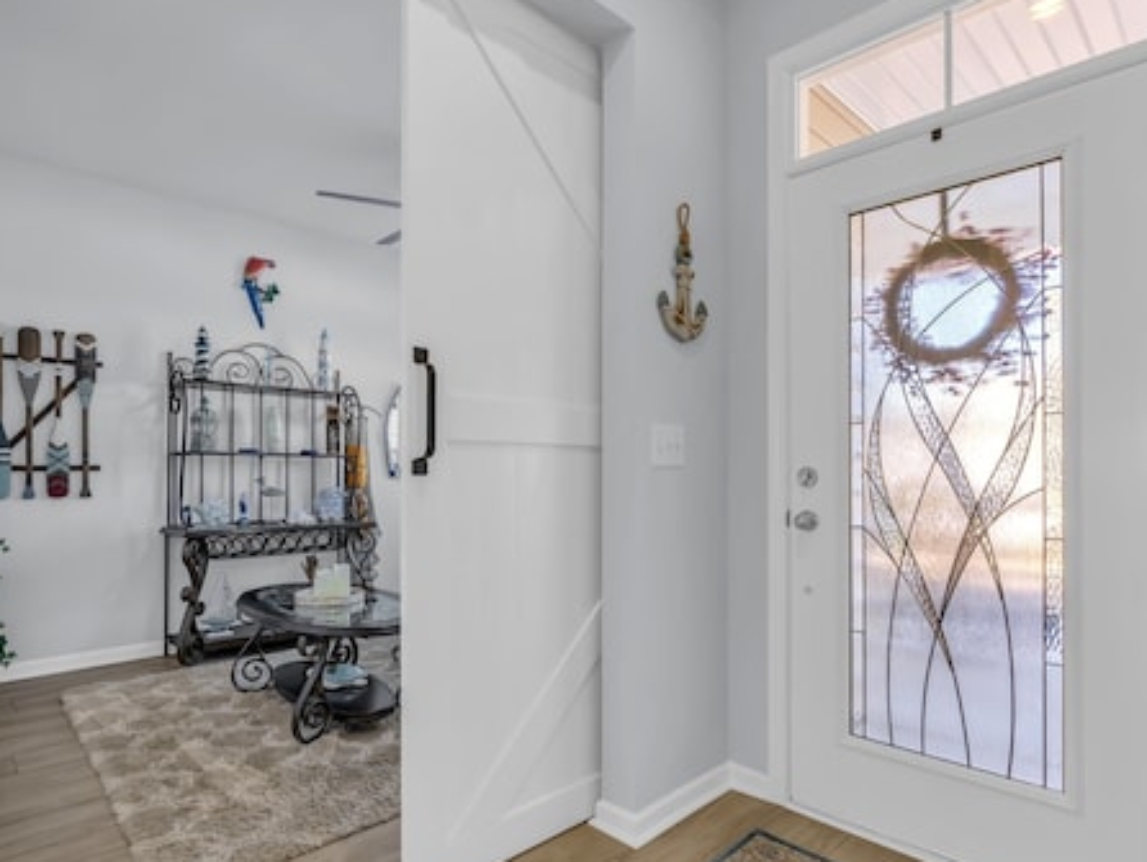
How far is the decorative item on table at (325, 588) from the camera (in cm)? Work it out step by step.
Edges: (293, 596), (366, 596)
True size ≈ 32.1 cm
Apparent size = 366 - 293 = 73 px
Focal length ≈ 700 px
Depth = focal length * true size / apparent size = 700 * 32.1 / 73 = 307.8 cm
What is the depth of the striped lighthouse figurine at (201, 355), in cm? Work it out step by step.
Edges: (203, 325), (201, 379)
True size ≈ 32.2 cm
Apparent size = sqrt((203 - 201)^2 + (379 - 325)^2) = 54 px
Depth = focal length * true size / apparent size = 700 * 32.2 / 54 = 417.4 cm
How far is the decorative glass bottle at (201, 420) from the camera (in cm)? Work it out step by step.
Edges: (203, 395), (203, 452)
True size ≈ 34.1 cm
Apparent size = 452 - 395 = 57 px
Depth = focal length * true size / apparent size = 700 * 34.1 / 57 = 418.8 cm
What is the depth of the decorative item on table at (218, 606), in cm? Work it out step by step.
Edges: (221, 574), (221, 630)
True size ≈ 34.5 cm
Apparent size = 630 - 574 = 56 px
Depth = focal length * true size / apparent size = 700 * 34.5 / 56 = 431.2 cm
